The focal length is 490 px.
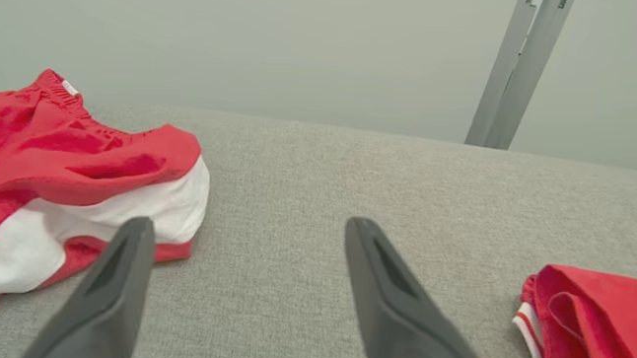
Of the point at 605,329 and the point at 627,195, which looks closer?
the point at 605,329

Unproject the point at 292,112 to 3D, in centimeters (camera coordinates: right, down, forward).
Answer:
(-4.4, -10.8, 80.1)

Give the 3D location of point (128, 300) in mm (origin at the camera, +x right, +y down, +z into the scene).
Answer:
(-32, 21, 77)

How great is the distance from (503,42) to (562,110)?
0.509 feet

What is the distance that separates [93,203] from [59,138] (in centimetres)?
10.1

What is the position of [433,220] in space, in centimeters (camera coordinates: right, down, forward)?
(7.9, 3.0, 35.7)

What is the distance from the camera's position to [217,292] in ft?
0.84

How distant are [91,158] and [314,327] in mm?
156

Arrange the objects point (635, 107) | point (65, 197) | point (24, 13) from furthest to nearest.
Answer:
point (635, 107)
point (24, 13)
point (65, 197)

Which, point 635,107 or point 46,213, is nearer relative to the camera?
point 46,213

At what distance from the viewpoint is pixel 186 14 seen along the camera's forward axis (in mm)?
715

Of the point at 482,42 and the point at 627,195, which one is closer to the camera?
the point at 627,195

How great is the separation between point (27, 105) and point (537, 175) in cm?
43.8

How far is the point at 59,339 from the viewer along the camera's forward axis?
0.209 ft

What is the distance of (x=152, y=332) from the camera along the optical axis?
0.23m

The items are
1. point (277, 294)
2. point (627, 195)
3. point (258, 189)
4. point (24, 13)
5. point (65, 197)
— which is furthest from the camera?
point (24, 13)

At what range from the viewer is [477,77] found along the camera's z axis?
0.79 meters

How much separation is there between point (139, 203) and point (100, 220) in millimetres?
23

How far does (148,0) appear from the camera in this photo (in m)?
0.70

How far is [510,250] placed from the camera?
0.34 metres

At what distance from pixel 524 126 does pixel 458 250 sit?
57.6 cm

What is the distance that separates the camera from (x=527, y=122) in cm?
83.8

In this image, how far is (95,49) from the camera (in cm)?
72.8
